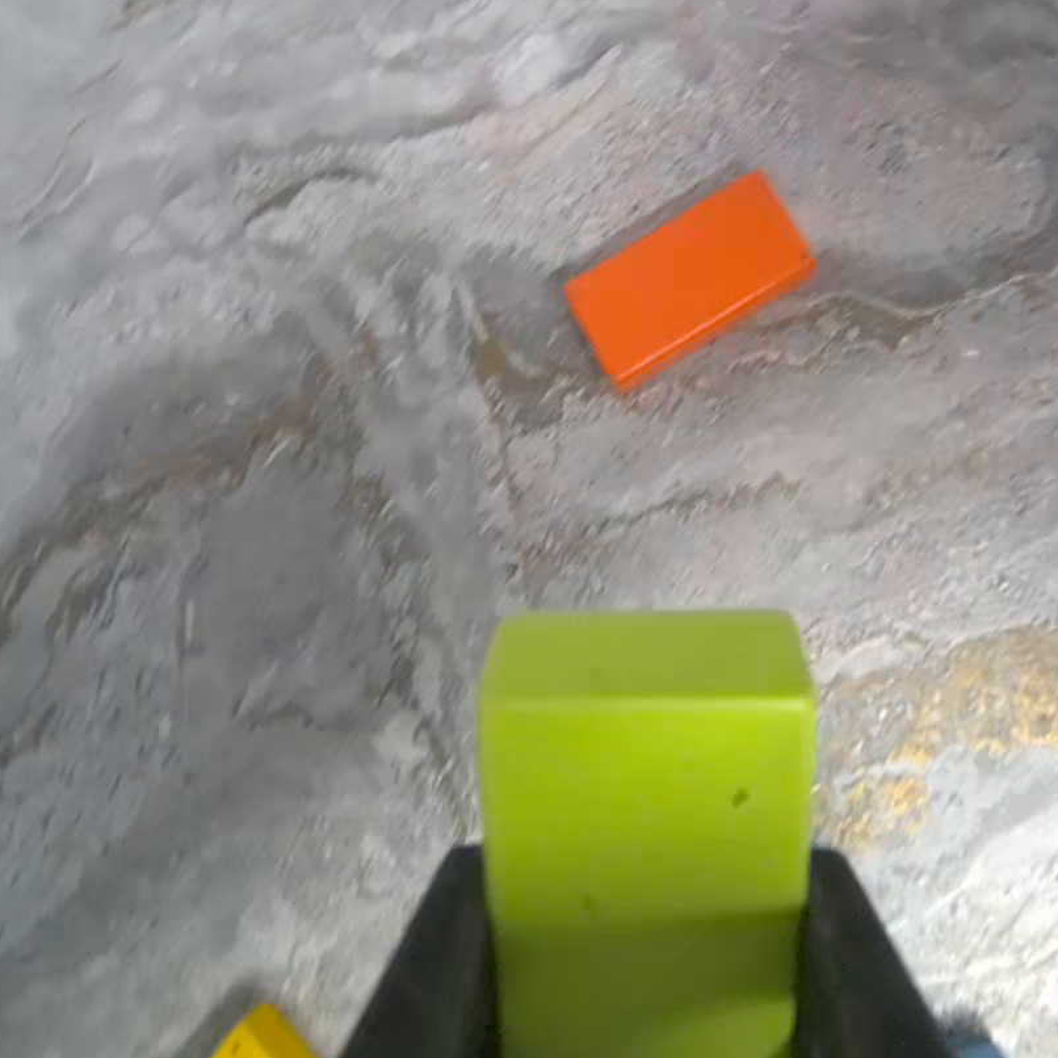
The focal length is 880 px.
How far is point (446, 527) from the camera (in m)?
0.233
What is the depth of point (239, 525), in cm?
23.8
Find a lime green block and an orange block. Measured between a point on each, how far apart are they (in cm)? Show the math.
Lime green block: at (647, 890), depth ≈ 7.9 cm
Orange block: at (689, 276), depth ≈ 22.4 cm
Gap in the image plane ≈ 7.2 cm
Depth gap = 22.4 − 7.9 = 14.5 cm
Total distance = √(gap in the image plane² + depth gap²) = √(7.2² + 14.5²) = 16.2 cm
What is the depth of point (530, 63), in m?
0.254
